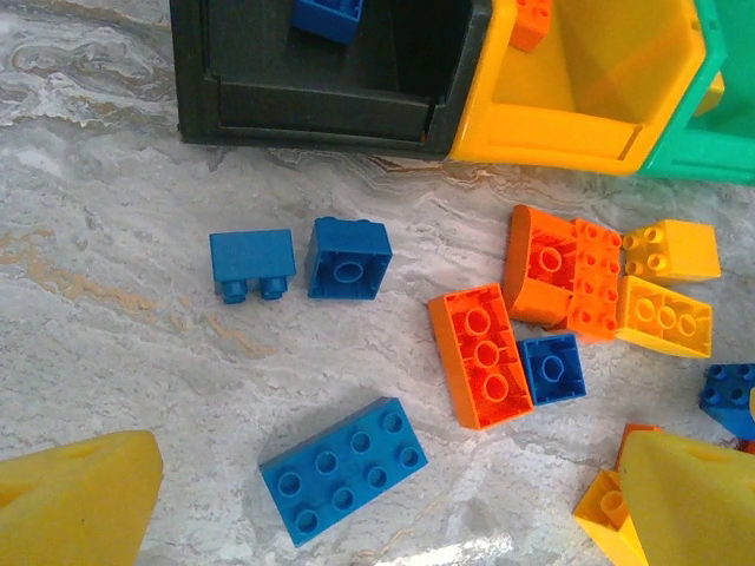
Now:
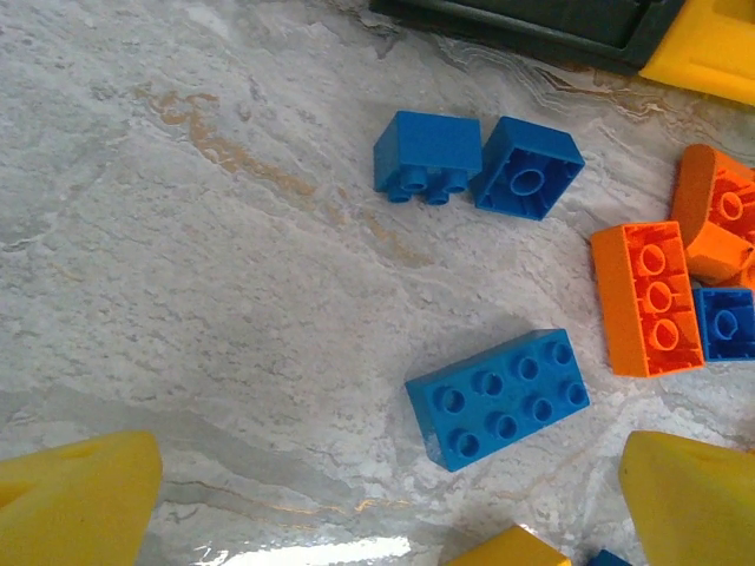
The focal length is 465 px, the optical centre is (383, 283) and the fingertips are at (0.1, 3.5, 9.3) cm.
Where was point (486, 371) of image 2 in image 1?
[321, 450]
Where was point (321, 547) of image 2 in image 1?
out of view
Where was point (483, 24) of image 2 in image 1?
[290, 138]
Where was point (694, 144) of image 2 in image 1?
[518, 204]
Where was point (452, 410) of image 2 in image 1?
[288, 493]
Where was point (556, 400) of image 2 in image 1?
[392, 465]
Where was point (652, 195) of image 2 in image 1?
[489, 253]
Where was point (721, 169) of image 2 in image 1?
[537, 228]
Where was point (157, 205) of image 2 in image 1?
[1, 341]
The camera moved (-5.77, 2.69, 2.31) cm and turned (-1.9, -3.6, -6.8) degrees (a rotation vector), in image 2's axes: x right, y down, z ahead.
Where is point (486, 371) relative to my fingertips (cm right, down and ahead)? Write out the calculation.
In image 1: (321, 450)
Lens distortion: small
Without the rotation = (321, 450) rotated by (1.9, 3.6, 6.8) degrees = (333, 425)
Parallax in x = 333 - 486 = -153 px
Pixels from centre = 333 - 383 = -50 px
Depth = (focal length * move right - pixels from centre * move ahead) / parallax = (465 * (-5.77) - (-50) * 2.31) / (-153) = (-2683.05 - (-115.5)) / (-153) = -2567.55 / (-153) = 16.8 cm
Right of the camera = (x - centre x) * depth / focal length = (486 - 383) * 16.8 / 465 = 3.7 cm
Down from the camera = (y - centre y) * depth / focal length = (371 - 283) * 16.8 / 465 = 3.2 cm
Offset = (right, down, depth) - fingertips = (3.7, 3.2, 16.8) - (0.1, 3.5, 9.3) = (3.6, -0.3, 7.5) cm
Between the fingers? no
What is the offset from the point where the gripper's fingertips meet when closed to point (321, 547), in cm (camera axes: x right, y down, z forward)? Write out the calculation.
In image 1: out of view, so can't triangulate
Depth ≈ 16.2 cm
Right of the camera = (x - centre x) * depth / focal length = (321 - 383) * 16.2 / 465 = -2.2 cm
Down from the camera = (y - centre y) * depth / focal length = (547 - 283) * 16.2 / 465 = 9.2 cm
Offset = (right, down, depth) - fingertips = (-2.2, 9.2, 16.2) - (0.1, 3.5, 9.3) = (-2.3, 5.7, 6.9) cm
Between the fingers? no
